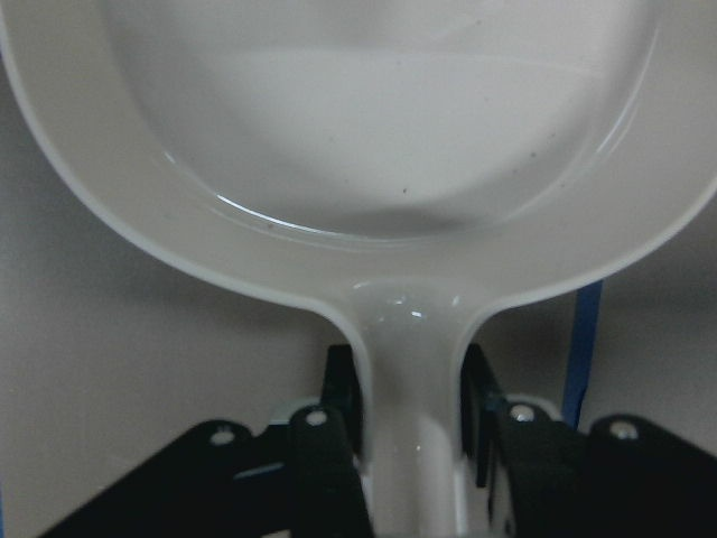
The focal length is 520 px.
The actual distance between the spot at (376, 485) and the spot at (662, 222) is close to 11.0 cm.
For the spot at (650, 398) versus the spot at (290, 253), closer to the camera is the spot at (290, 253).
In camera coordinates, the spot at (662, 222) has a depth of 15.0 cm.
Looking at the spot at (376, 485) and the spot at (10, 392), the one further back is the spot at (10, 392).
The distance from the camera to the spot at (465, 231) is 18.9 cm.
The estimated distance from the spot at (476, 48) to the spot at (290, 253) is 9.8 cm.
